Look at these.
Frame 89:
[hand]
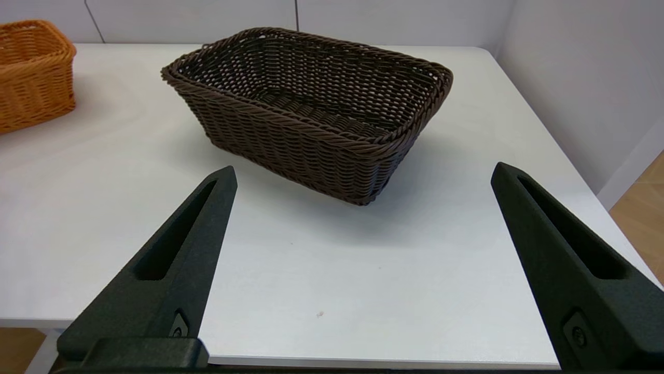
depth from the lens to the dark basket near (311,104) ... 49 centimetres
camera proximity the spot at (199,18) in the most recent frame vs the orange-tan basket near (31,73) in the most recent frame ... the orange-tan basket near (31,73) in the most recent frame
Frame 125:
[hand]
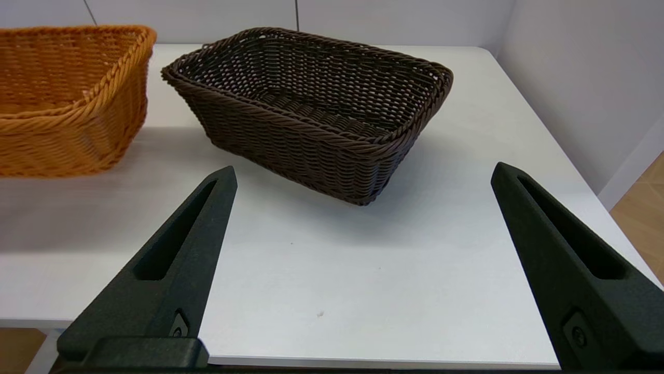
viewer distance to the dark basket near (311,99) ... 49 centimetres
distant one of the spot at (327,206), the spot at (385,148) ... the spot at (327,206)
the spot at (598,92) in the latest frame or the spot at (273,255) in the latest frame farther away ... the spot at (598,92) in the latest frame
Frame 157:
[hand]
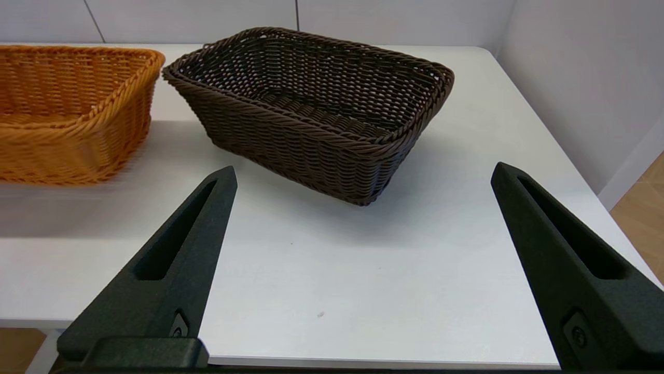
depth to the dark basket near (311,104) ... 49 centimetres
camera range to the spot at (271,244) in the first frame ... 31 centimetres
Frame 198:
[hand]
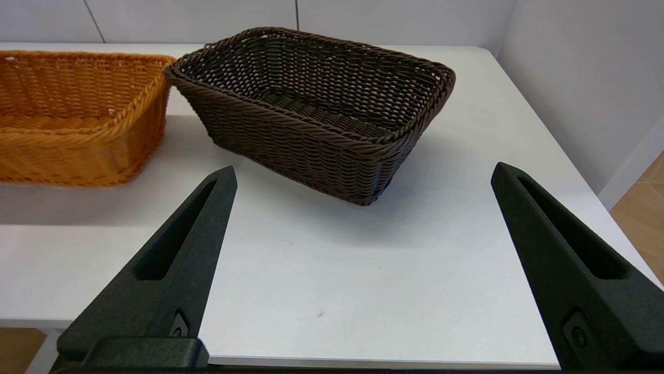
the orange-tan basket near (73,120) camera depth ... 48 centimetres
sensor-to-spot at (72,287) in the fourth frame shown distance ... 28 centimetres
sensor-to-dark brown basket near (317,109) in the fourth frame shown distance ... 48 centimetres
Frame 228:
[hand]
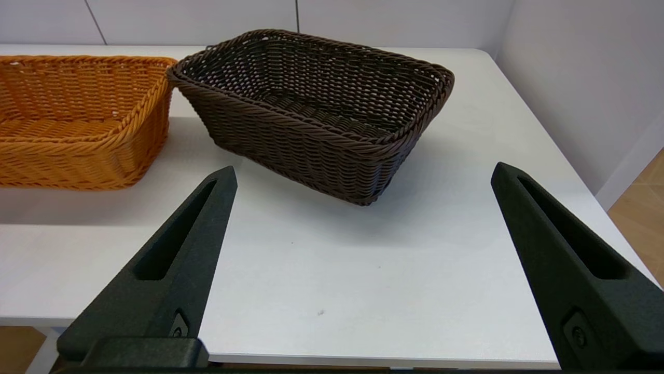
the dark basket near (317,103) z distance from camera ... 49 centimetres
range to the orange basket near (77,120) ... 48 centimetres
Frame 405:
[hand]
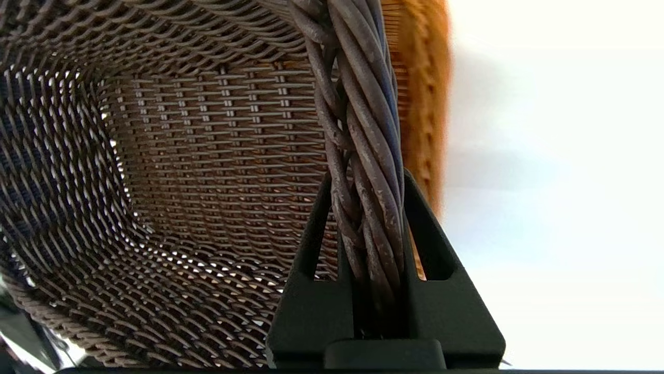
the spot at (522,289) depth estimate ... 31 centimetres
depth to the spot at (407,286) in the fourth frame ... 28 centimetres
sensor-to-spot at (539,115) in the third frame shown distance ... 52 centimetres
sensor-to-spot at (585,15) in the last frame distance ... 23 centimetres
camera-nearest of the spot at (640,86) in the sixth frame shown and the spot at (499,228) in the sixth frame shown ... the spot at (640,86) in the sixth frame shown
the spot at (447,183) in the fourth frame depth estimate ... 37 centimetres
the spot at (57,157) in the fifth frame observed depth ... 32 centimetres
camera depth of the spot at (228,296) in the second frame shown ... 27 centimetres
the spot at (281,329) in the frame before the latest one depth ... 25 centimetres
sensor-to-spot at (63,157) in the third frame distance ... 31 centimetres
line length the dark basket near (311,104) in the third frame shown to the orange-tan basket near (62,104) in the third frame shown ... 35 centimetres
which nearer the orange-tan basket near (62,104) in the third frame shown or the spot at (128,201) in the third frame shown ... the spot at (128,201) in the third frame shown
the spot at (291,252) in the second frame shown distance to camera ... 30 centimetres
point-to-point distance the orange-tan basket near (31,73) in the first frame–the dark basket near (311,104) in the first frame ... 37 centimetres
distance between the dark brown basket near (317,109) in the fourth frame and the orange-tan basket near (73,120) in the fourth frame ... 35 centimetres
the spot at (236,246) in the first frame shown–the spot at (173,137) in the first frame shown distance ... 22 centimetres
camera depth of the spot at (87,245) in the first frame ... 31 centimetres
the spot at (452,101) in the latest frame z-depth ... 29 centimetres
